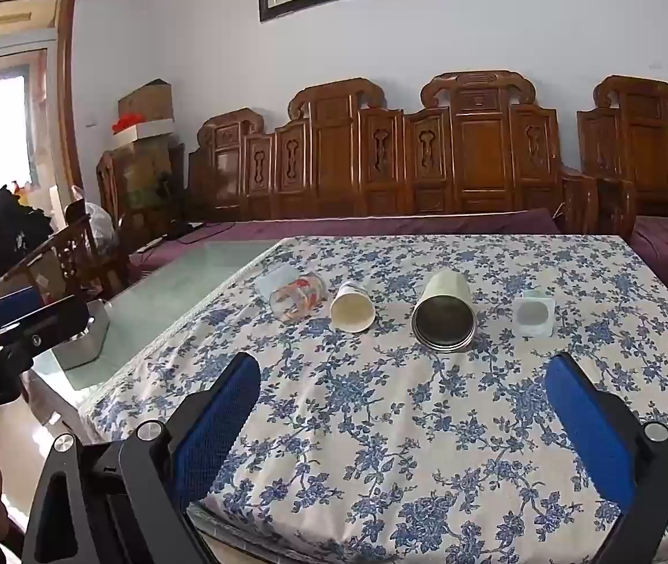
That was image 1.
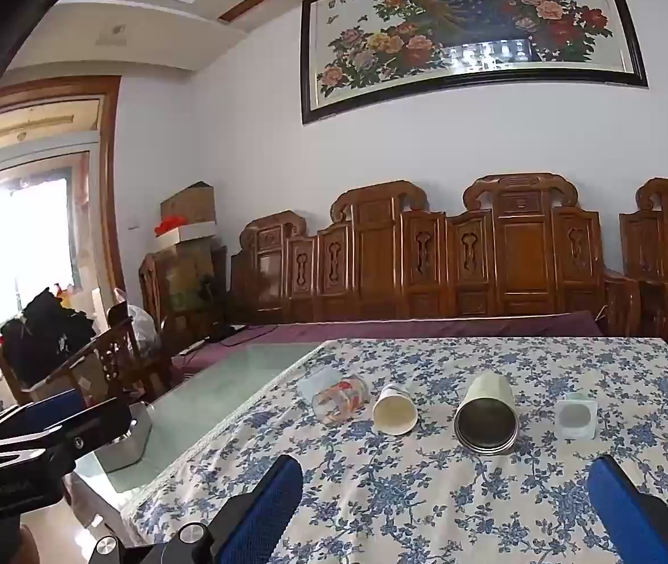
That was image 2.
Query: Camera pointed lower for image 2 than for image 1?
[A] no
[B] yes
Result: A
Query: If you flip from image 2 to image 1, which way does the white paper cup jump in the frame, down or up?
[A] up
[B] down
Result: A
